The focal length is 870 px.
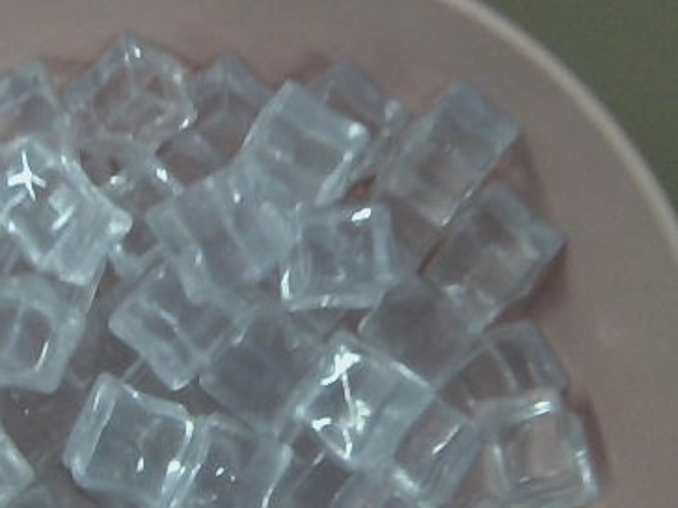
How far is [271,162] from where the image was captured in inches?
8.01

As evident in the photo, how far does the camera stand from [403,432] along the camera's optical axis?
20.7cm

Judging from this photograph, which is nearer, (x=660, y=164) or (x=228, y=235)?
(x=228, y=235)

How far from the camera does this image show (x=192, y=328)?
0.656 ft

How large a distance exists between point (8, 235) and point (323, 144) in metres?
0.08

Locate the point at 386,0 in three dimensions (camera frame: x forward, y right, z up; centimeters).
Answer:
(19.4, 1.1, 5.7)

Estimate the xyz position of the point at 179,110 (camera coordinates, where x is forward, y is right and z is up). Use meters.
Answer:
(0.211, -0.039, 0.036)

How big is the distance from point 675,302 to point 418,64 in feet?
0.25

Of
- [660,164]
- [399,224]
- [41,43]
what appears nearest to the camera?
[41,43]

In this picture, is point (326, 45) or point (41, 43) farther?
point (326, 45)

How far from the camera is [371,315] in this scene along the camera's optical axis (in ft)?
0.69

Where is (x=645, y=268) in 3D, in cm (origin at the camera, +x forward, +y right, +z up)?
(19.4, 6.5, -0.3)

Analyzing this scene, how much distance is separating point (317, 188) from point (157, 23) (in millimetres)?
55

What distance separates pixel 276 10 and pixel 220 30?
16 millimetres

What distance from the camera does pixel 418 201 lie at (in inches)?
8.34

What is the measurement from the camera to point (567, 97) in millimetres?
189

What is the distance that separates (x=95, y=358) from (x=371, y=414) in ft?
0.21

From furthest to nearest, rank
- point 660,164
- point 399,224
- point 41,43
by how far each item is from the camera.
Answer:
1. point 660,164
2. point 399,224
3. point 41,43

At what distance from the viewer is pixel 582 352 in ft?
0.71

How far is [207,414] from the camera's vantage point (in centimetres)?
20.0

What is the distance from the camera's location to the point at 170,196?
0.663ft

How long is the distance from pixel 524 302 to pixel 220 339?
7.7 cm

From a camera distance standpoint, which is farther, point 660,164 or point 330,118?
point 660,164
